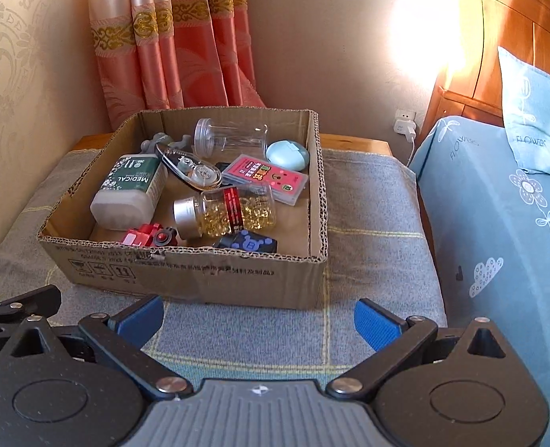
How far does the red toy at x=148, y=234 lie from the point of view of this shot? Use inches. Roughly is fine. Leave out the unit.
10
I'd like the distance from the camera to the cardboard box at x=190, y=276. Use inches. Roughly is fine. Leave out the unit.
9
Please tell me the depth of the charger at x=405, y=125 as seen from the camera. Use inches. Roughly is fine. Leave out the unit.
42
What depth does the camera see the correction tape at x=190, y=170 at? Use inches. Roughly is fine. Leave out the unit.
12
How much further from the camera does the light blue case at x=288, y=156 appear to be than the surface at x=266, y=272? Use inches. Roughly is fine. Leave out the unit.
6
